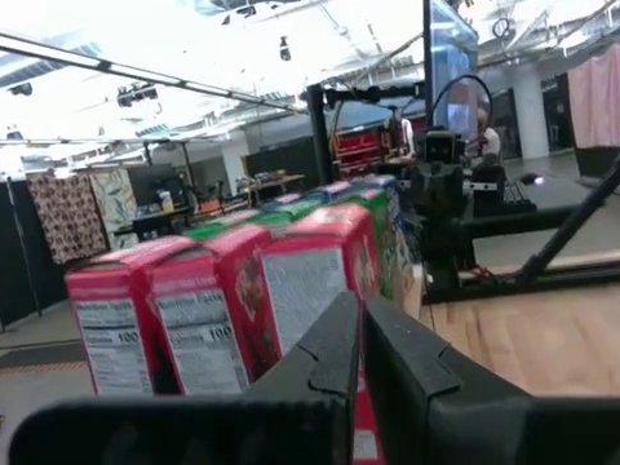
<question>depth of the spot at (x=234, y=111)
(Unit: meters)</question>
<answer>5.185 meters</answer>
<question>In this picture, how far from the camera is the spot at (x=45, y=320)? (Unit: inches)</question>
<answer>189.8 inches</answer>
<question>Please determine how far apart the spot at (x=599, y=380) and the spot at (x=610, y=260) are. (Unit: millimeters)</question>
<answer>372 millimeters</answer>
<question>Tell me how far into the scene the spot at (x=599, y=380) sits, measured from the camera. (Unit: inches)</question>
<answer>17.8 inches</answer>
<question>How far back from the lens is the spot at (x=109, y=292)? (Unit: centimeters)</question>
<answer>21.2 centimeters</answer>
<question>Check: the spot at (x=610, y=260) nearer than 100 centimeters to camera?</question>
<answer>Yes</answer>
